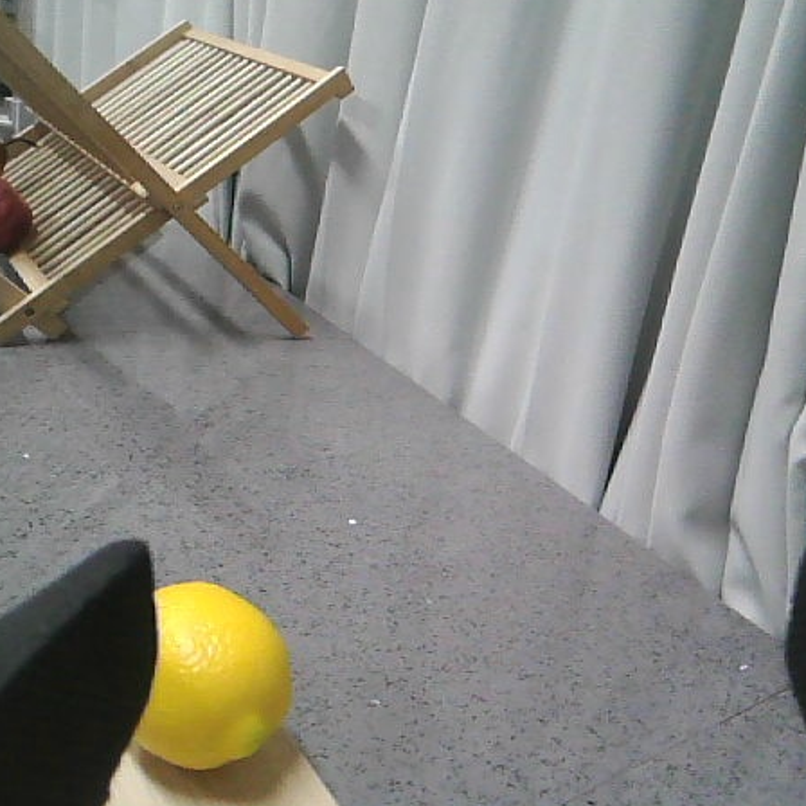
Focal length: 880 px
What is the Euclidean distance from the gripper fingertips to the lemon?
Options: 10 in | 2 in | 4 in | 6 in
10 in

